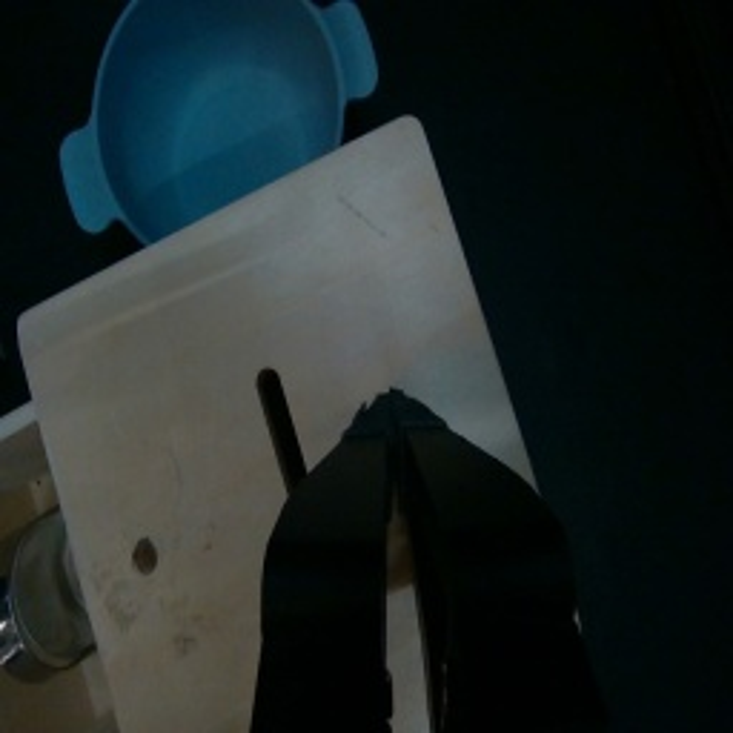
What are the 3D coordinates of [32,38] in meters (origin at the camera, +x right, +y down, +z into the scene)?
(-0.189, -0.141, 0.255)

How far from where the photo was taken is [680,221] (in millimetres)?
242

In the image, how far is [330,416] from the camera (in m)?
0.138

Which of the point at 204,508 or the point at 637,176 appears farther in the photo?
the point at 637,176

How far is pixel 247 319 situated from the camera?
14.0 cm

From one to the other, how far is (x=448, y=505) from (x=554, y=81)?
0.233 m

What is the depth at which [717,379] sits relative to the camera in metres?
0.236

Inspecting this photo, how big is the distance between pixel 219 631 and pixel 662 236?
25.8 centimetres

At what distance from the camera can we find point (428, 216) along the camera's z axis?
5.54 inches

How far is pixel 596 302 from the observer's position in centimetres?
23.9

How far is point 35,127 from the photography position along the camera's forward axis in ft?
0.823

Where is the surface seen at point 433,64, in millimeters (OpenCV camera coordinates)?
(39, -126, 247)

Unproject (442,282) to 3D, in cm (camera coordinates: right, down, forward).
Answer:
(2.4, -2.0, 13.9)

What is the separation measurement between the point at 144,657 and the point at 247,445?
5.7cm

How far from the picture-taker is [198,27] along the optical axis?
21.9cm

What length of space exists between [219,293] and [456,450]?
83 millimetres

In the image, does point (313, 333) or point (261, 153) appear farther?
point (261, 153)

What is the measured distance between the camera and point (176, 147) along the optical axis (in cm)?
23.2

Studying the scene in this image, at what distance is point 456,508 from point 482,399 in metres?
0.059

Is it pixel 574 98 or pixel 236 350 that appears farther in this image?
pixel 574 98
